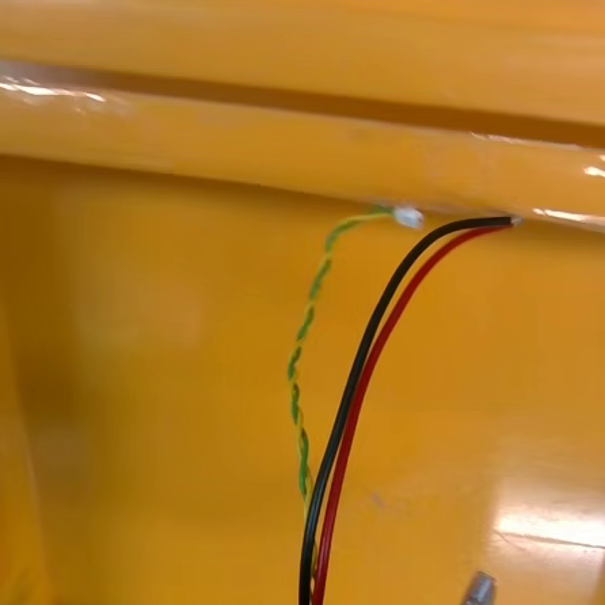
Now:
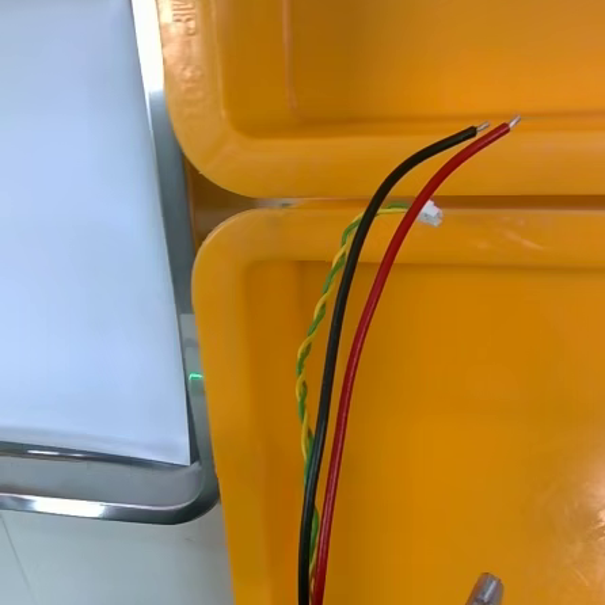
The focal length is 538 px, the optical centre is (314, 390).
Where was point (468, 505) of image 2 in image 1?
[200, 474]
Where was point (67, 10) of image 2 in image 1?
out of view
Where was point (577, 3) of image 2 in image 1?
out of view
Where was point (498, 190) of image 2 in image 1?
[61, 56]
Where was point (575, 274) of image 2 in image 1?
[286, 214]
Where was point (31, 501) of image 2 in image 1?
out of view
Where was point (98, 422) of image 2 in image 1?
out of view
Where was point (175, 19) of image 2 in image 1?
out of view
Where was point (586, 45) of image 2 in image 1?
out of view
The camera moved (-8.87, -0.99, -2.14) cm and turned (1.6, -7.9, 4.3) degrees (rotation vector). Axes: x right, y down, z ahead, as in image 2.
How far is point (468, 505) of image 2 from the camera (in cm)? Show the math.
Match in image 1: (200, 474)
Lens distortion: small
Corrected for the turn = (200, 474) rotated by (-1.6, 7.9, -4.3) degrees = (282, 493)
Parallax in x = 282 − 468 = -186 px
Pixels from centre = 282 − 314 = -32 px
Depth = (focal length × move right − pixels from centre × move ahead) ÷ parallax = (538 × (-8.87) − (-32) × (-2.14)) ÷ (-186) = (-4772.06 − 68.48) ÷ (-186) = -4840.54 ÷ (-186) = 26.0 cm
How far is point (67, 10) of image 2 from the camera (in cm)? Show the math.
Match in image 1: out of view, so can't triangulate
Estimated depth ≈ 19.2 cm
